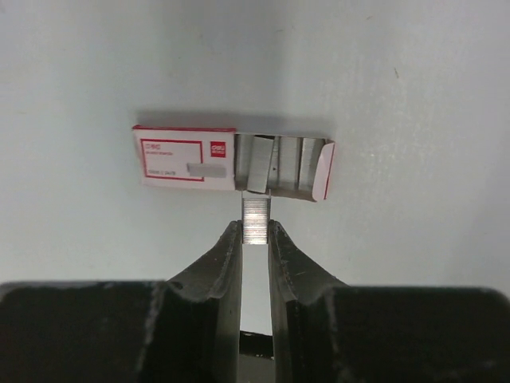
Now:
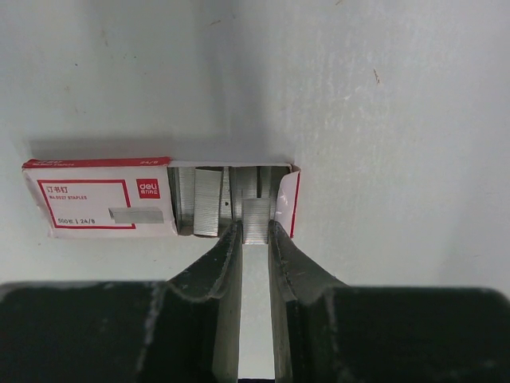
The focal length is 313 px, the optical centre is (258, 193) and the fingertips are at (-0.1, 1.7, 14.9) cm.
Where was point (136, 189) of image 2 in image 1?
[209, 149]
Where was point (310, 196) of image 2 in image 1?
[340, 167]
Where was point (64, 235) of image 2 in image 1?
[151, 183]
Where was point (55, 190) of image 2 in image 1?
[151, 147]
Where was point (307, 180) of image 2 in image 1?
[339, 153]
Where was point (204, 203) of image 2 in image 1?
[257, 164]
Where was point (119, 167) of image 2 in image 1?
[199, 132]
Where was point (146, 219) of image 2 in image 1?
[213, 173]
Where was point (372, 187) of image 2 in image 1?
[392, 163]
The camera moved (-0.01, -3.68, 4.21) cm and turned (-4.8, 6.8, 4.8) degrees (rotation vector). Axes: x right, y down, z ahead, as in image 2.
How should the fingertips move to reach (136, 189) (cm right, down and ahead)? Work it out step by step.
In image 1: (209, 149)
Lens distortion: small
With the camera's turn undone = (209, 149) rotated by (4.8, -6.8, -4.8) degrees = (164, 126)
Disparity in y = 126 - 189 = -63 px
Pixels from centre = 126 - 193 = -67 px
Depth = (focal length * move down - pixels from centre * move ahead) / disparity = (313 * (-3.68) - (-67) * 4.21) / (-63) = (-1151.84 - (-282.07)) / (-63) = -869.77 / (-63) = 13.8 cm
Right of the camera = (x - centre x) * depth / focal length = (136 - 258) * 13.8 / 313 = -5.4 cm
Down from the camera = (y - centre y) * depth / focal length = (189 - 193) * 13.8 / 313 = -0.2 cm
Offset = (right, down, depth) - fingertips = (-5.4, -0.2, 13.8) - (-0.1, 1.7, 14.9) = (-5.3, -1.9, -1.1) cm
Is that point where the fingertips would close? no
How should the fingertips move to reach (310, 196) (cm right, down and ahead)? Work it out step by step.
In image 1: (340, 167)
Lens distortion: small
With the camera's turn undone = (340, 167) rotated by (4.8, -6.8, -4.8) degrees = (299, 136)
Disparity in y = 136 - 196 = -60 px
Pixels from centre = 136 - 193 = -57 px
Depth = (focal length * move down - pixels from centre * move ahead) / disparity = (313 * (-3.68) - (-57) * 4.21) / (-60) = (-1151.84 - (-239.97)) / (-60) = -911.87 / (-60) = 15.2 cm
Right of the camera = (x - centre x) * depth / focal length = (310 - 258) * 15.2 / 313 = 2.5 cm
Down from the camera = (y - centre y) * depth / focal length = (196 - 193) * 15.2 / 313 = 0.1 cm
Offset = (right, down, depth) - fingertips = (2.5, 0.1, 15.2) - (-0.1, 1.7, 14.9) = (2.6, -1.6, 0.3) cm
Is that point where the fingertips would close? maybe
